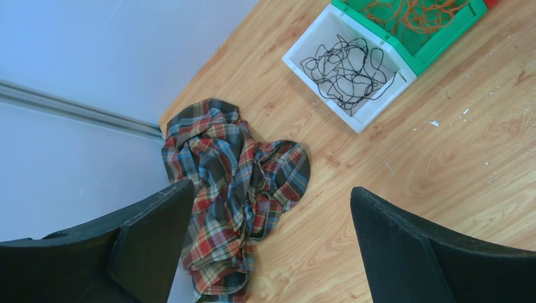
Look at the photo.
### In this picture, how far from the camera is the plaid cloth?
49.0cm

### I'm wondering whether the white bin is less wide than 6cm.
no

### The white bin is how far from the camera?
46.1cm

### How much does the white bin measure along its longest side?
18.6cm

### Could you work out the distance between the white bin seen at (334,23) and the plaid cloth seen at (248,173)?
29.8cm

